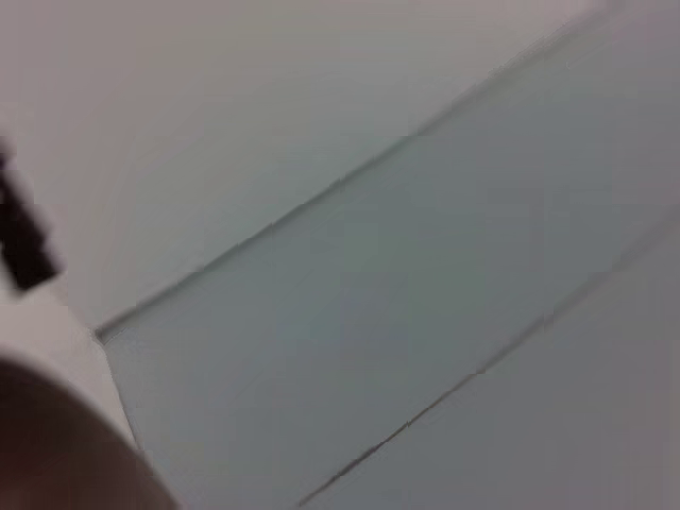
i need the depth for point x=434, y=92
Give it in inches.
35.8

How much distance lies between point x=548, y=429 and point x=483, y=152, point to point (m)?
0.425

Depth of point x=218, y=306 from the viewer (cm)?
80.2

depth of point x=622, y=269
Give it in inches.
25.6

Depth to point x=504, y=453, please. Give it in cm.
54.5

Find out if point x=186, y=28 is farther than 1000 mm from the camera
No

